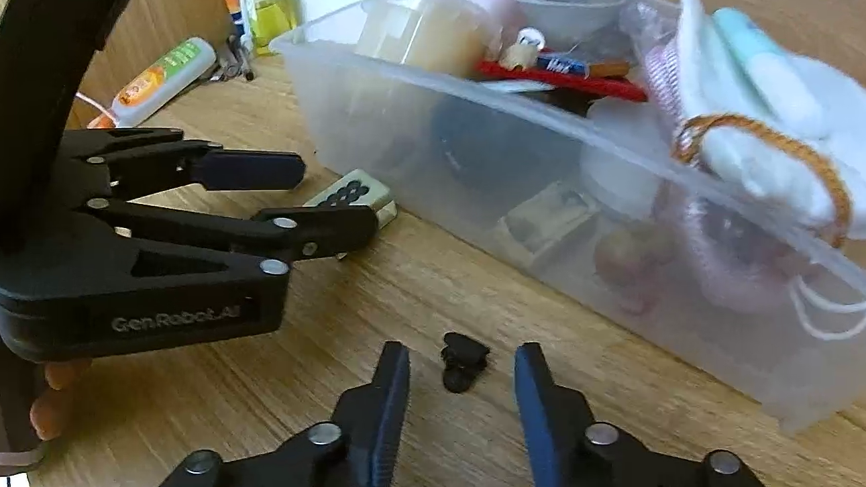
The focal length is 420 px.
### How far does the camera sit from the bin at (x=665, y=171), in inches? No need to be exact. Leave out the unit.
3

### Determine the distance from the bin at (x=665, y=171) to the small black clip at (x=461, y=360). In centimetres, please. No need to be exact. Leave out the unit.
9

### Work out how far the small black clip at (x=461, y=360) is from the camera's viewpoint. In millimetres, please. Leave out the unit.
133

